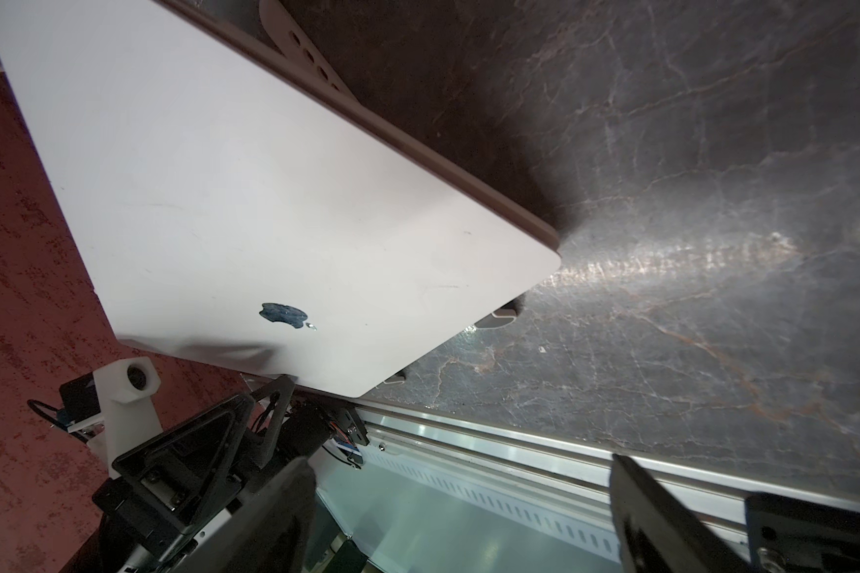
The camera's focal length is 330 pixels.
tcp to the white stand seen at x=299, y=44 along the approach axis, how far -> 7.8 in.
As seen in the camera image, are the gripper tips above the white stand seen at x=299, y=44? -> No.
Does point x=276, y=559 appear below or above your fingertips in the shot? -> Below.
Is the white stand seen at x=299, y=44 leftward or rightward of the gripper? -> Left.
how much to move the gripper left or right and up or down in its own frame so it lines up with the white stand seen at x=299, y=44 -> Left 4.1 in, up 5.0 in.
